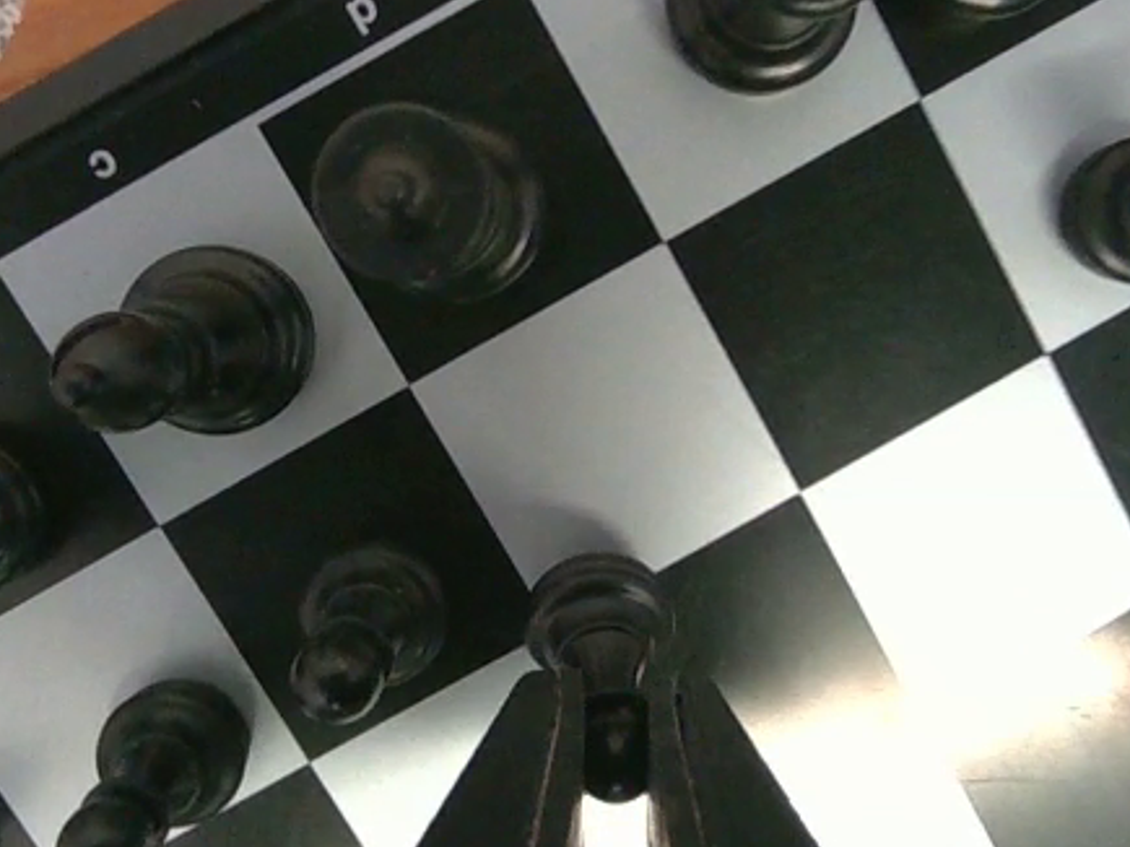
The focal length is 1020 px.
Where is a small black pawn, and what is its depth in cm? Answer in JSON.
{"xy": [206, 352], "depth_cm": 8.9}
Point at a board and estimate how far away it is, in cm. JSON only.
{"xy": [1048, 559], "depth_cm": 11.6}
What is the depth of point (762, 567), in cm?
11.4
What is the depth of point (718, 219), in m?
0.109
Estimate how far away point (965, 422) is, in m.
0.113
